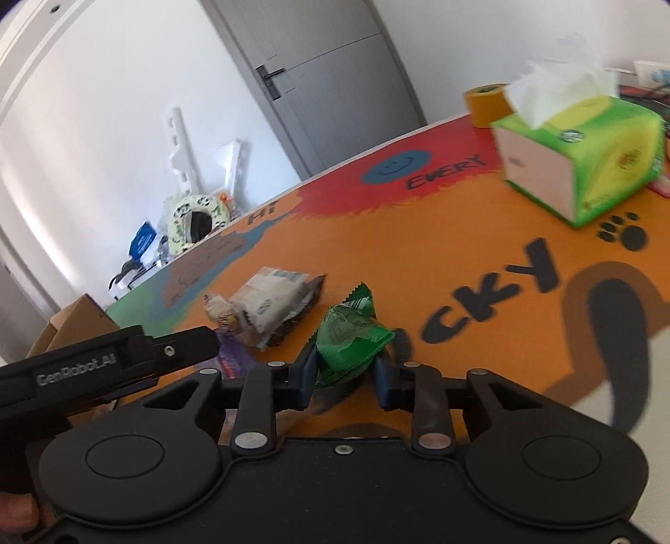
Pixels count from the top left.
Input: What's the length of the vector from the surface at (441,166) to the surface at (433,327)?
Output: 22.3 cm.
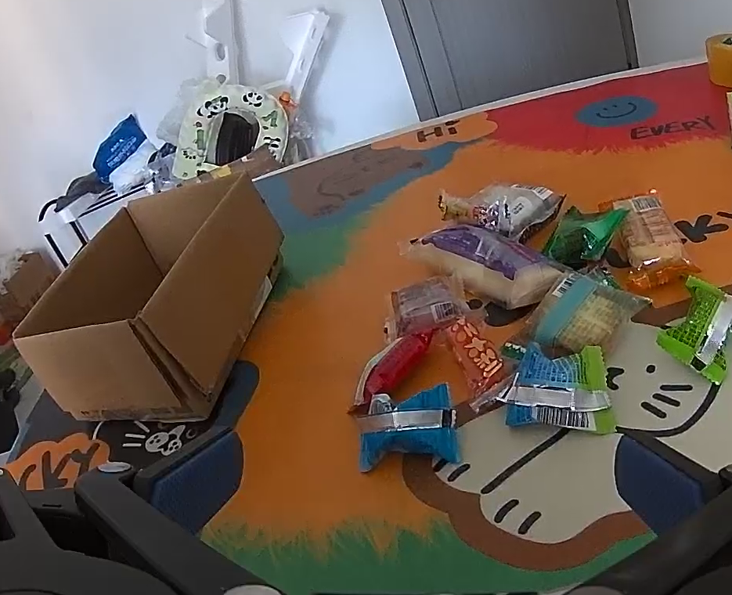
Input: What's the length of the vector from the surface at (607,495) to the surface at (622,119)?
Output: 45.1 cm.
